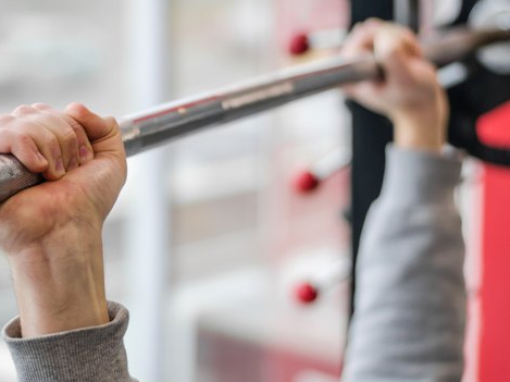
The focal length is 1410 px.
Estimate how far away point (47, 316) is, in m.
0.957
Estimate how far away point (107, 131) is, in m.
1.037
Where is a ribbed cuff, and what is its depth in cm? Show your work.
Position in the image: (419, 176)
Opposite edges: (384, 177), (459, 174)
Span in the image = √((459 − 384)² + (177 − 174)²) = 75 px
True span ≈ 7.5 cm
Depth = focal length × true span / span in the image = 1410 × 7.5 / 75 = 141.0 cm
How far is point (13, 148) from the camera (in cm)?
93.6
